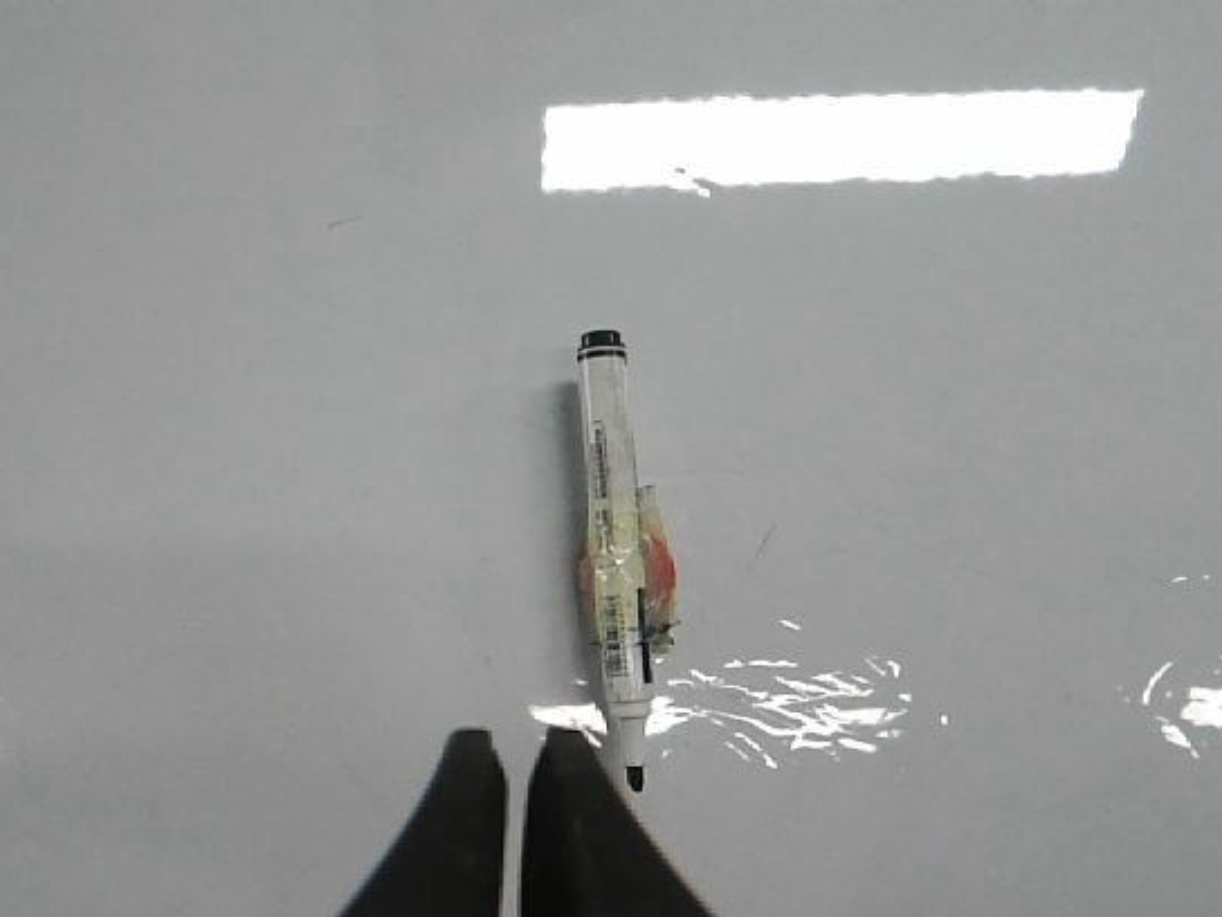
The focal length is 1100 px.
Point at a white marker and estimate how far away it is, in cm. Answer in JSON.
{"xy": [614, 518], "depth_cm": 32.8}
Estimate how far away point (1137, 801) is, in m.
0.347
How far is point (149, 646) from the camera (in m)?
0.342
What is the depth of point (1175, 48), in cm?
38.0
